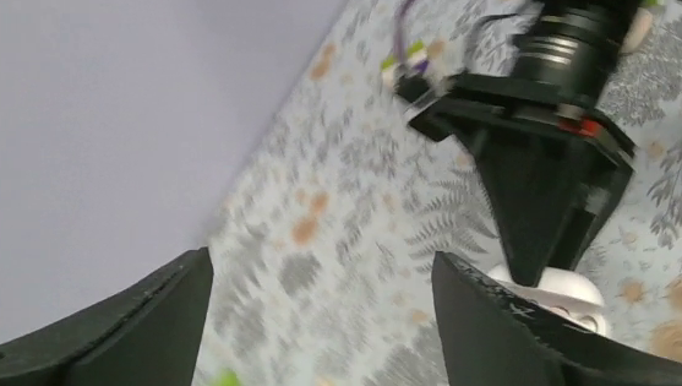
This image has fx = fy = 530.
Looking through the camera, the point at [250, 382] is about 23.2 in away.
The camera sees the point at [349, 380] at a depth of 20.7 in.
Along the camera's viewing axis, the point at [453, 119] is 12.5 in out.
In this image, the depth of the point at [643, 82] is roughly 20.7 in.
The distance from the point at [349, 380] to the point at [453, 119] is 12.5 in.
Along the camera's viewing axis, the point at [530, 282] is 10.7 in out.
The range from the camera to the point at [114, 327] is 3.4 in.
